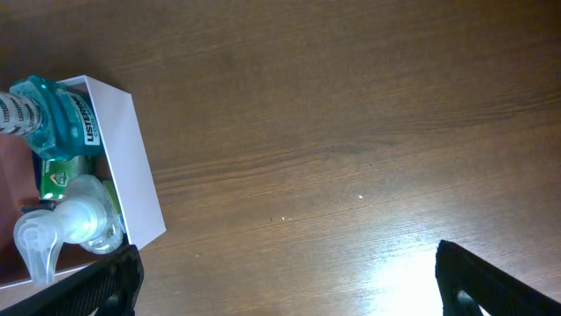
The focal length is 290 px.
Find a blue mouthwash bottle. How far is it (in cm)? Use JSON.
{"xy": [47, 114], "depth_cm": 24.5}
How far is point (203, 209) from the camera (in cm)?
38.4
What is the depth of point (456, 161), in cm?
38.8
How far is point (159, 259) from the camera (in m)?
0.384
